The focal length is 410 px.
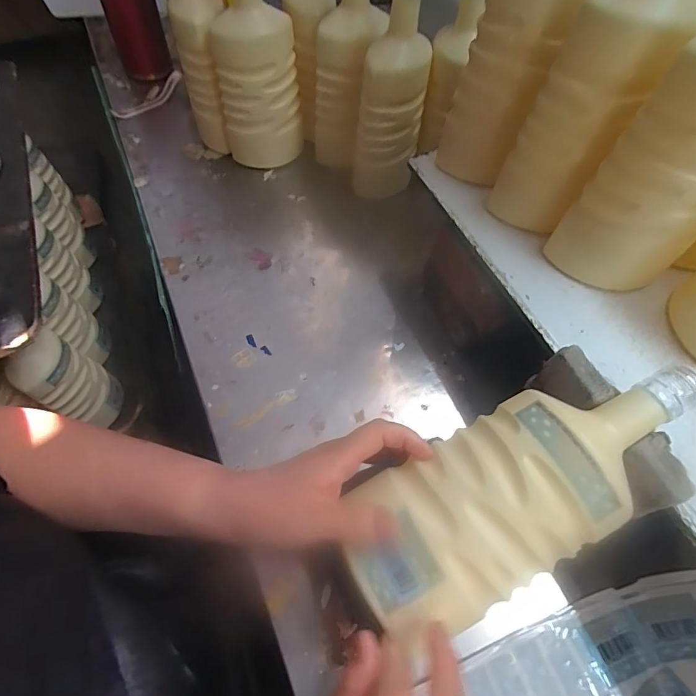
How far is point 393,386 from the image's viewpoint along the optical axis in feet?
1.48

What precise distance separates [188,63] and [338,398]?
0.46 meters

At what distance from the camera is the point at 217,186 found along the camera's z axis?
60.6cm

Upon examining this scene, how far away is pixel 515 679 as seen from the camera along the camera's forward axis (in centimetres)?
32.0

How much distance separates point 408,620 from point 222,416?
0.842 ft

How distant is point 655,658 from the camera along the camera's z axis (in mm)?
322

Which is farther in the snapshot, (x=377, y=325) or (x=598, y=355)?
(x=377, y=325)

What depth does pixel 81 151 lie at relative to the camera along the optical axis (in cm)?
122.6

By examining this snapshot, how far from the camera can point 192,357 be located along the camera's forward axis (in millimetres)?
458

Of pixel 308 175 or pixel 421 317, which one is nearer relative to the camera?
pixel 421 317

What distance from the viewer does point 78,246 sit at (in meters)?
0.76

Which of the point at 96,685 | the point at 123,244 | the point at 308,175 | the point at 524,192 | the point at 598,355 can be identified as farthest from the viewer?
the point at 123,244

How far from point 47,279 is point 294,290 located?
15.37 inches

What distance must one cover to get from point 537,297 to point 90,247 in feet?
2.64

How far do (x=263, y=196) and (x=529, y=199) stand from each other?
1.220 ft

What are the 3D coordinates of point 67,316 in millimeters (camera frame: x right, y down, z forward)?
(-434, -48, 640)

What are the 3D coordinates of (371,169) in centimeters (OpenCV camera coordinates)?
(3.3, -24.5, 57.2)

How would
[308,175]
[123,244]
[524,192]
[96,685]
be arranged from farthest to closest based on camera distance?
[123,244] → [308,175] → [524,192] → [96,685]

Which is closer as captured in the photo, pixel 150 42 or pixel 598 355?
pixel 598 355

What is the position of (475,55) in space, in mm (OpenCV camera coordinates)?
(114, -260, 373)

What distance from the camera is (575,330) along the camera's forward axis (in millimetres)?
349

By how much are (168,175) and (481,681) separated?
690 mm

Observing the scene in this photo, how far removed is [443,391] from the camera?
1.469ft
